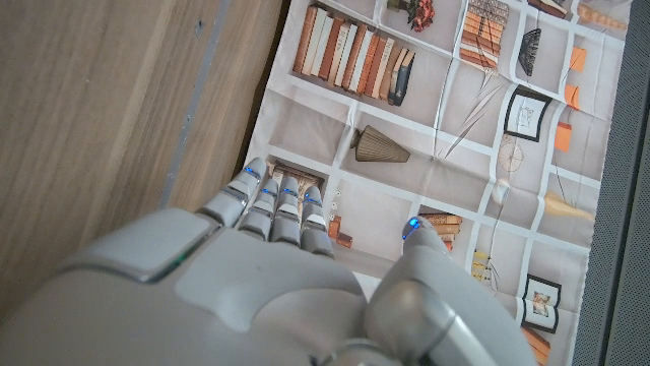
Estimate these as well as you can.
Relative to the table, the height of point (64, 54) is 0 millimeters.
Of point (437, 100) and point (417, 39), point (437, 100) is higher.
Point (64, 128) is 0 millimeters above the table.
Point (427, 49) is 335 millimeters above the table.
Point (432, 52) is 348 millimeters above the table.
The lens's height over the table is 140 millimeters.
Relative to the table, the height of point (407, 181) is 373 millimeters.
